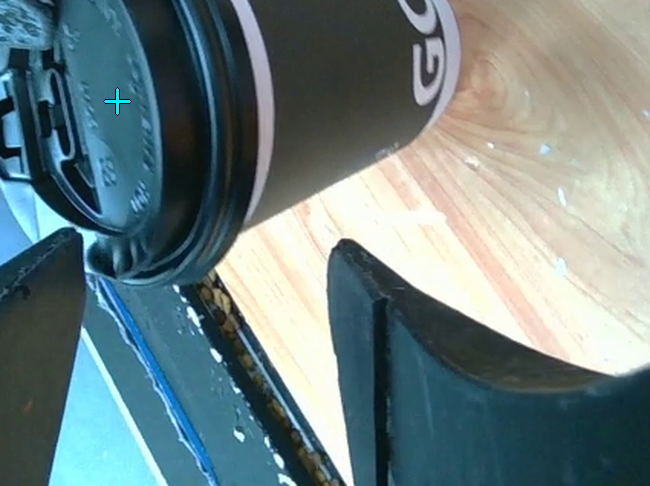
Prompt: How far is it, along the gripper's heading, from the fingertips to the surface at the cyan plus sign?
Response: approximately 1.1 cm

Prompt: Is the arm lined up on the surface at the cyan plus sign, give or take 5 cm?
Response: yes

